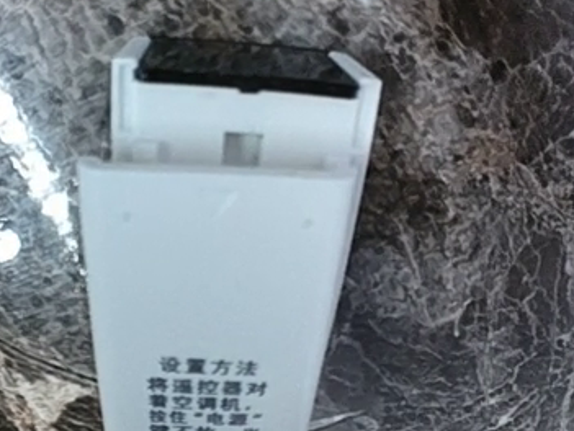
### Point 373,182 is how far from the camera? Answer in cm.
Approximately 9.0 centimeters

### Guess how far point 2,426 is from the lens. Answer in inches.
Approximately 4.1 inches

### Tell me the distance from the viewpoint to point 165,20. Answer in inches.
Approximately 3.0 inches

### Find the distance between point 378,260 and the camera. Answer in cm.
Approximately 9.7 centimeters

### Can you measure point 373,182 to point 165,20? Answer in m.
Approximately 0.041 meters

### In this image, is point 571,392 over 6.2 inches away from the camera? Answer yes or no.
No

